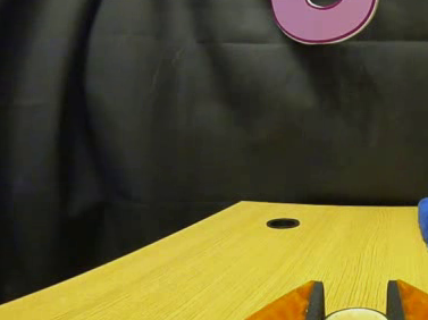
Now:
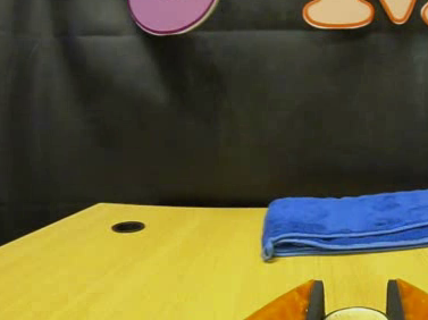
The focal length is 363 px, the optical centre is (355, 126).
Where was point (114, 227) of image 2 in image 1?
[267, 224]
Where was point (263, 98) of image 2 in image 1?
[415, 104]
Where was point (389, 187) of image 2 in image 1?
out of view
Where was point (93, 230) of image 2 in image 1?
[247, 227]
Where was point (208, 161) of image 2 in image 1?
[359, 162]
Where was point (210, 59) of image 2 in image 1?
[362, 67]
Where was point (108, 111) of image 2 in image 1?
[258, 114]
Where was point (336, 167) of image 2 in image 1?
out of view
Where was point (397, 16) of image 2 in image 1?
out of view
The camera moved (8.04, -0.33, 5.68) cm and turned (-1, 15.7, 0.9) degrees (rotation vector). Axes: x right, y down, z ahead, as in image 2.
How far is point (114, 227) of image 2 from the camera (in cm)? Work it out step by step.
Match in image 1: (267, 224)
Lens distortion: too large to triangulate
Estimated depth ≈ 44.3 cm
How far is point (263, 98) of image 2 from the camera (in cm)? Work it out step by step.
Match in image 1: (415, 104)
Lens distortion: too large to triangulate
Estimated depth ≈ 58.3 cm
